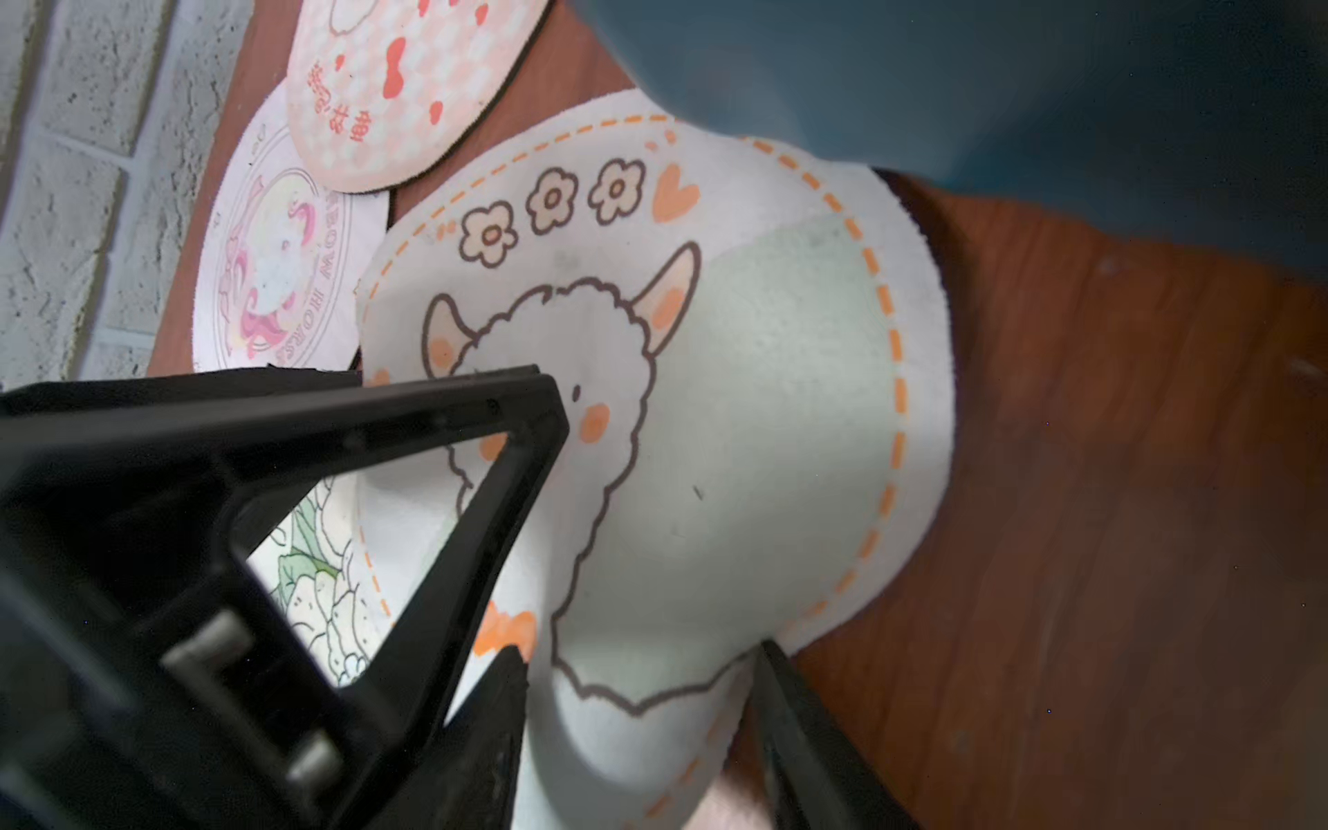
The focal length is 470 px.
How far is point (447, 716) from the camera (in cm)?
8.3
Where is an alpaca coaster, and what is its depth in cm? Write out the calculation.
Pixel: (707, 274)
Opposite edges: (590, 102), (749, 686)
Span in pixels = √((749 - 590)² + (686 - 102)²) = 605 px
Real span ≈ 13.6 cm
Distance = focal length × real span / span in pixels = 470 × 13.6 / 605 = 10.6 cm
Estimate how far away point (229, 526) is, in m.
0.061
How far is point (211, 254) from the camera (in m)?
0.232
